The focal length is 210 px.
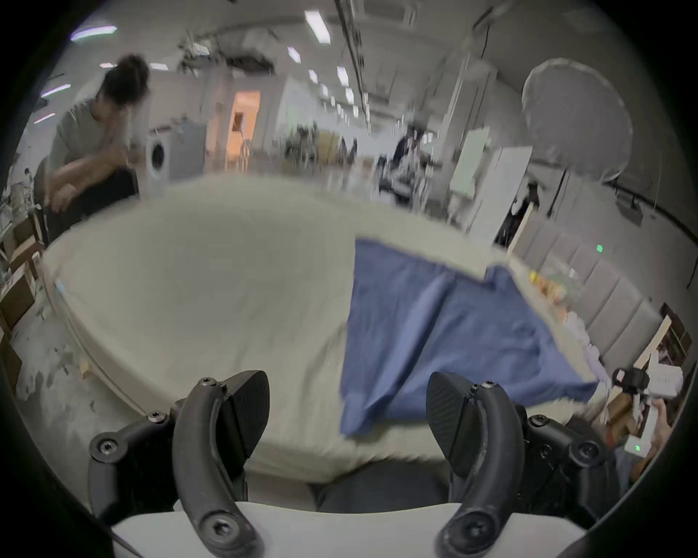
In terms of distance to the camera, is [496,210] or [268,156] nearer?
[496,210]

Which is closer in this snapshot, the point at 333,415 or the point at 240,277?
the point at 333,415

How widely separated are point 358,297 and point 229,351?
0.217 m

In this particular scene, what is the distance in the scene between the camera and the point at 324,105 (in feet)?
17.701

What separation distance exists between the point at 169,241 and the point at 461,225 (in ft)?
14.961

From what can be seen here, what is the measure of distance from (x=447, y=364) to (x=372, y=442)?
16.4cm

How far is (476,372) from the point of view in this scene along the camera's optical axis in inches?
10.54

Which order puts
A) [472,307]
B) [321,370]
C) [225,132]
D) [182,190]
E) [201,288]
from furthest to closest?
[225,132] > [182,190] > [472,307] > [201,288] > [321,370]

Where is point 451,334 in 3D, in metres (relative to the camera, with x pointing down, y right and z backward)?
(0.095, 0.179, -0.327)

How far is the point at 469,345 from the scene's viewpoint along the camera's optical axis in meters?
0.316

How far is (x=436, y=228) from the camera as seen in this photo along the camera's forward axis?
0.952 m

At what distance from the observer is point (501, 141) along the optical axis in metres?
4.220

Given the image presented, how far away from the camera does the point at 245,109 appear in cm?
478.3

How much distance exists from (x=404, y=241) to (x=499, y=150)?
3965mm

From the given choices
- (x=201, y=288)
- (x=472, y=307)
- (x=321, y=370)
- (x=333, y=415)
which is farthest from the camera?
(x=472, y=307)

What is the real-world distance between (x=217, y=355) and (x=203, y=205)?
552 millimetres

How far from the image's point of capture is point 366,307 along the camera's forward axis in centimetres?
33.1

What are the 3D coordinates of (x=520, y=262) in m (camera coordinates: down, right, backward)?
(-0.116, 1.136, -1.067)

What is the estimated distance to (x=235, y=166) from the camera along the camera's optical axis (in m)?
3.979

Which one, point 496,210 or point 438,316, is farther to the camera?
point 496,210

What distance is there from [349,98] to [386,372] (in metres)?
8.023

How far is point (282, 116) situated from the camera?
5097 mm

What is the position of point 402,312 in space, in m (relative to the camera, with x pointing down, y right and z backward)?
(0.056, 0.090, -0.341)
